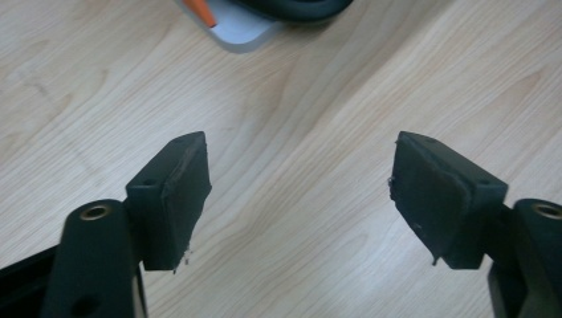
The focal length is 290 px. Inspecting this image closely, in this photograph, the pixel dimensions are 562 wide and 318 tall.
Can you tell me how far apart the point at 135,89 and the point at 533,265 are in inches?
9.81

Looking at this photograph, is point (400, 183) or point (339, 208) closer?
point (400, 183)

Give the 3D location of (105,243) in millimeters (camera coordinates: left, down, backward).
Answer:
(38, 18, -62)

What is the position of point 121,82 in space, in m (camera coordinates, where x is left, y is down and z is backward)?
(0.128, -0.061, -0.229)

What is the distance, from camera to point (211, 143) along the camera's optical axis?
215 millimetres

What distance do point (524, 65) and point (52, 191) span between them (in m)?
0.373

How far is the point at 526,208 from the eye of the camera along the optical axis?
0.066 meters

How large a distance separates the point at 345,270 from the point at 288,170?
7.8 cm

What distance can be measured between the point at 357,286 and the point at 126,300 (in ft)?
0.553

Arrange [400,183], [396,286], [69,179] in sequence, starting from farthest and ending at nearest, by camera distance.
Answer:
[69,179], [396,286], [400,183]

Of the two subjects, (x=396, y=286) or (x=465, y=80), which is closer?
(x=396, y=286)

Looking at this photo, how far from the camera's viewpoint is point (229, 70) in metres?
0.230

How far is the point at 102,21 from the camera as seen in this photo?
0.243 meters

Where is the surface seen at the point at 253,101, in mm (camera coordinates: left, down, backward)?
(21, -45, -223)

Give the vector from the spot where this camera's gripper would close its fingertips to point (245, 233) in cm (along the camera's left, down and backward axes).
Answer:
(2.9, 5.6, -9.0)

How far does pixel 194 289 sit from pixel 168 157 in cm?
13.5

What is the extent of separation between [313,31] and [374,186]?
136 mm

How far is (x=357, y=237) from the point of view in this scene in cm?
19.6

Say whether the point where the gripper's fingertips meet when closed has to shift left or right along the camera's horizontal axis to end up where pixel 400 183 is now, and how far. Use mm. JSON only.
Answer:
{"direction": "right", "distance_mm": 37}

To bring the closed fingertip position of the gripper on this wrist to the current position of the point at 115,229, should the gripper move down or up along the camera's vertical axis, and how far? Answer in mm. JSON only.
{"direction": "down", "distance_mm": 21}

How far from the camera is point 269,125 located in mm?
217

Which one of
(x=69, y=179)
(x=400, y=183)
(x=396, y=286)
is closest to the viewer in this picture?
(x=400, y=183)

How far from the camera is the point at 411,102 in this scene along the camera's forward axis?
22.0cm

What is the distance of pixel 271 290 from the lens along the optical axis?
188 mm

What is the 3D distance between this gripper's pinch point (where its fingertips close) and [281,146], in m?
0.106

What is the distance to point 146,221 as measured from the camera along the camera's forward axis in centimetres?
7.4

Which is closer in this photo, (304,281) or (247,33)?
(304,281)
